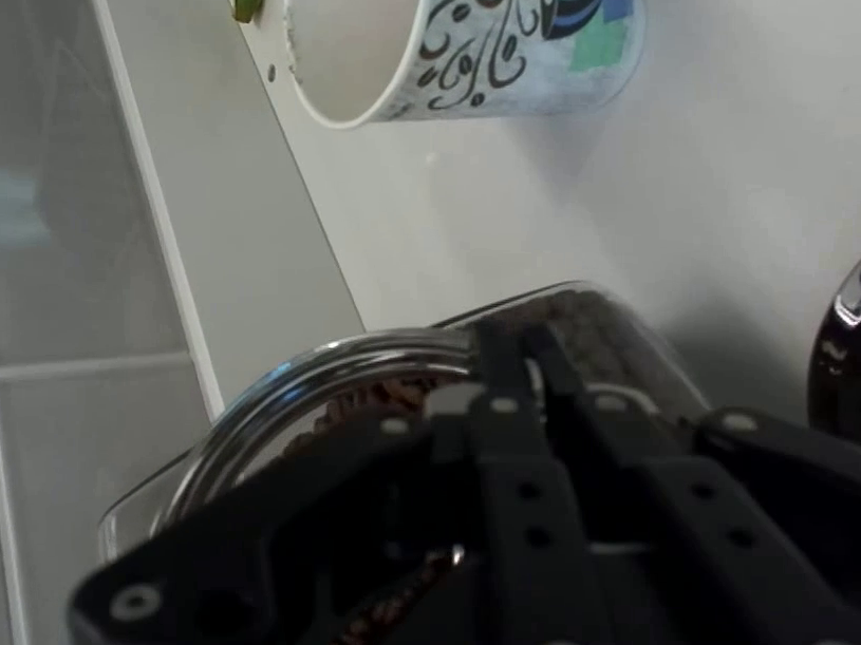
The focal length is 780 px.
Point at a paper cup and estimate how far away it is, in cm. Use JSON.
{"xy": [463, 16], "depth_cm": 23.0}
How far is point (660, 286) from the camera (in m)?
0.29
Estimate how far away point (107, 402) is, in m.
0.38
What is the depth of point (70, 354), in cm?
39.1
